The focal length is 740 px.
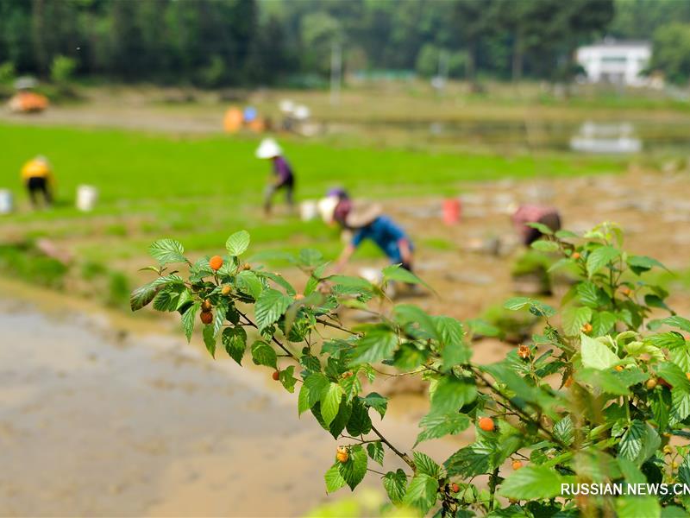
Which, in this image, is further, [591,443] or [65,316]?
[65,316]

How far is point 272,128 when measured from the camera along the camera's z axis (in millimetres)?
31950

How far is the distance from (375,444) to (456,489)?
0.25m

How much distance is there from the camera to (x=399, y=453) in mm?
1955

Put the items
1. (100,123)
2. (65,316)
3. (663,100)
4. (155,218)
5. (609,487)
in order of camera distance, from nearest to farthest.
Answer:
(609,487) < (65,316) < (155,218) < (100,123) < (663,100)

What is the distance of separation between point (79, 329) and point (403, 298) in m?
3.49

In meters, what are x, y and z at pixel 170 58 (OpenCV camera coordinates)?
(-13.24, -15.20, 55.84)

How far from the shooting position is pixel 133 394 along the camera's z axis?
6080 mm

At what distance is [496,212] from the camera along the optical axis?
13.9 meters

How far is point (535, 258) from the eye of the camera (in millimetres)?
8257

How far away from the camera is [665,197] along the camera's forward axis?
1565cm

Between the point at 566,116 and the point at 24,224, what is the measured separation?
4541 cm

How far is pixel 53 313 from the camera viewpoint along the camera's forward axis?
27.0 feet

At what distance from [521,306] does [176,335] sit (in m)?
5.93

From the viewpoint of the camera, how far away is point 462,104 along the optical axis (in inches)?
2405

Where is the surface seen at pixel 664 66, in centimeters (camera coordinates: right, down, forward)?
(2019, -1213, 4711)

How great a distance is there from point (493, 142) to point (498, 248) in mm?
20959

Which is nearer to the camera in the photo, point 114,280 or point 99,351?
point 99,351

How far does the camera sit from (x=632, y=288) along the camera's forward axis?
250 centimetres

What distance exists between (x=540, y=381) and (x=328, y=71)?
6997 centimetres

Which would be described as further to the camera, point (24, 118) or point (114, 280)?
point (24, 118)

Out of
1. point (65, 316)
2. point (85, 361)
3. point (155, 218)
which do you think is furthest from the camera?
point (155, 218)

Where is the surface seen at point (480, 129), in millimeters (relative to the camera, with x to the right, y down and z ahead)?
(7020, -6667, 38379)
